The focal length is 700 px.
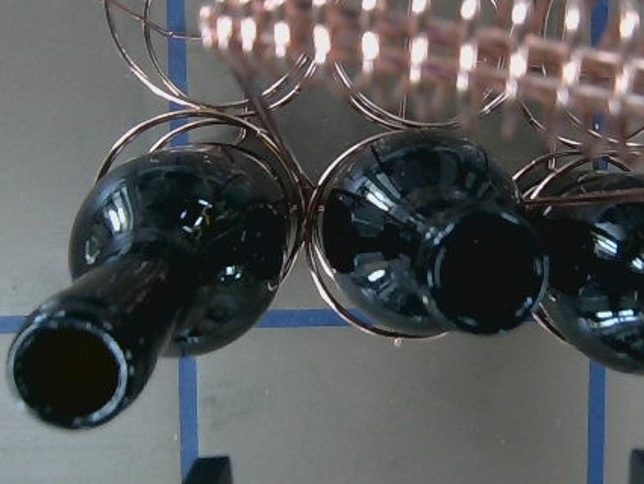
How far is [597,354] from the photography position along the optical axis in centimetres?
24.7

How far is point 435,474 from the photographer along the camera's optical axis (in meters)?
0.41

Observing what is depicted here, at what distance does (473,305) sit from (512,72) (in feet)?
0.17

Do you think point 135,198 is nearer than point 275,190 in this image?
Yes

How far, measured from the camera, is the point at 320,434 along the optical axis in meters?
0.41

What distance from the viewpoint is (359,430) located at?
1.349 feet

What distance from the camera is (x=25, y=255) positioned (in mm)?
407

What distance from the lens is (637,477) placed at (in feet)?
0.46

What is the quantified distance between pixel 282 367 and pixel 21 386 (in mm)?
264

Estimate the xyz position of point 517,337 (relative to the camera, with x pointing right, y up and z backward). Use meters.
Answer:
(0.113, -0.056, -0.402)

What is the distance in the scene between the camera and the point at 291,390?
0.41 m

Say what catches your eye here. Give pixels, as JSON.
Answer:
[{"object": "copper wire basket", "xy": [493, 40]}]

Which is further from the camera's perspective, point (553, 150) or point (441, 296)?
point (553, 150)

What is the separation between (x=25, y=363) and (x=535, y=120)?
0.31 m

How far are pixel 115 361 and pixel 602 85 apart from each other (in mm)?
119

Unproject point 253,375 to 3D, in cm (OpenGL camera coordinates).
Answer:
(-3.9, -7.6, -41.0)

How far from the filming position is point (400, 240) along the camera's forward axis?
21.5 centimetres
